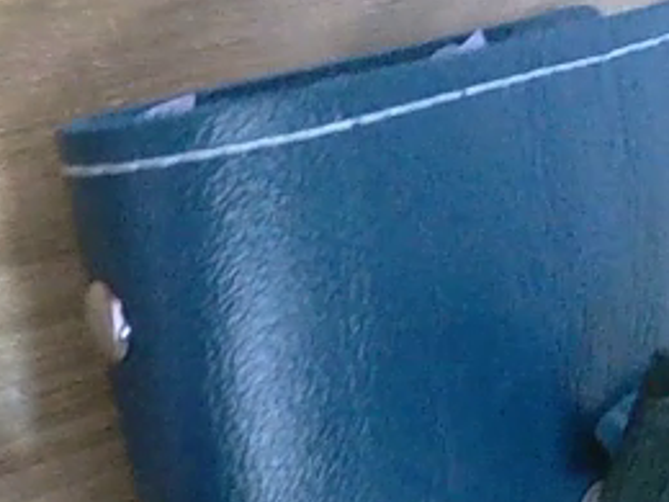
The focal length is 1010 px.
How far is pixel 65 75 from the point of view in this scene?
3.44 inches

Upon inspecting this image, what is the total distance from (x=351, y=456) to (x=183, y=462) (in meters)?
0.01

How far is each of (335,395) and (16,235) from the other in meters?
0.03

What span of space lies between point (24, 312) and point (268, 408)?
0.079ft

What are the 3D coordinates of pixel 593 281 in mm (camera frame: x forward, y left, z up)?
(103, -25, -3)

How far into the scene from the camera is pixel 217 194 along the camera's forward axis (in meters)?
0.08

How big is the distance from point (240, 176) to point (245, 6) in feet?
0.09

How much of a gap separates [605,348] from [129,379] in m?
0.05

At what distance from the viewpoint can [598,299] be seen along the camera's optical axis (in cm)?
10.4

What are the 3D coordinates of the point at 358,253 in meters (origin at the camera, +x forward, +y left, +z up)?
(0.083, -0.002, 0.000)

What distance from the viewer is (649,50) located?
0.350 feet

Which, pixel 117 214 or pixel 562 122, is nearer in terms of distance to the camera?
pixel 117 214

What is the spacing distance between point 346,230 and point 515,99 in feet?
0.07

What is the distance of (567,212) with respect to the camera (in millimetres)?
100

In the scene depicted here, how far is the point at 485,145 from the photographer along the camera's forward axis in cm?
9.2

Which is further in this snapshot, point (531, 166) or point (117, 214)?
point (531, 166)

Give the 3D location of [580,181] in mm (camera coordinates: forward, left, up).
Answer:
(101, -23, 6)

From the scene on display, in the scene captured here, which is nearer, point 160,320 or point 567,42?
point 160,320

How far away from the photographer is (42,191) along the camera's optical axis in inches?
3.41

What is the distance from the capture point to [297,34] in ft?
0.34

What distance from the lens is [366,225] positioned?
0.08m
